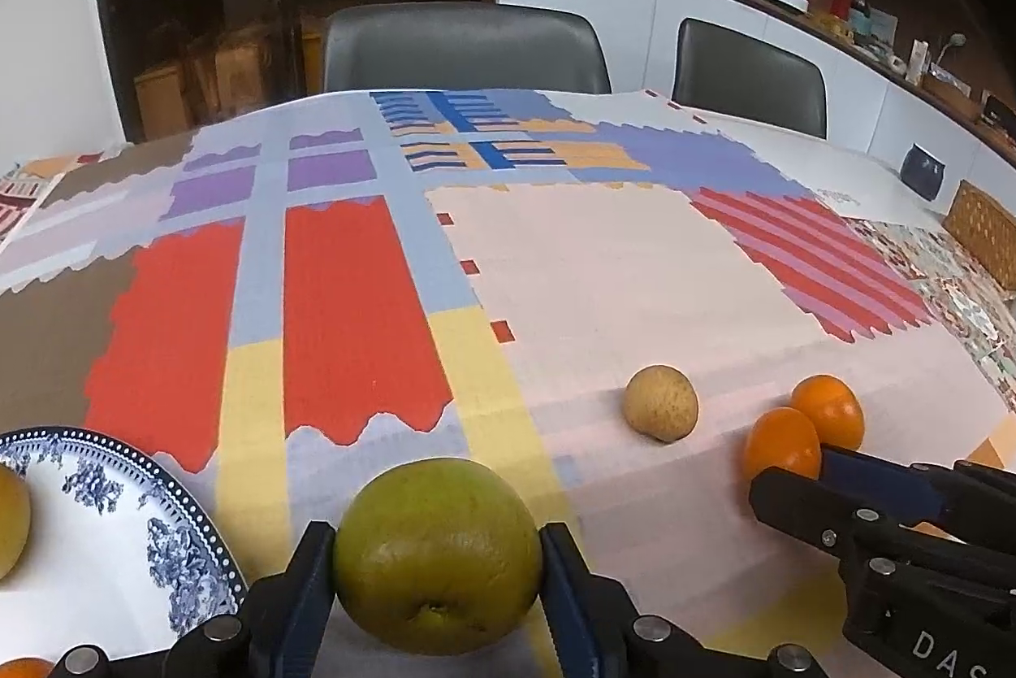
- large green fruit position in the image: 438,554
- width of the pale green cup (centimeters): Not in the image
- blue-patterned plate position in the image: 175,546
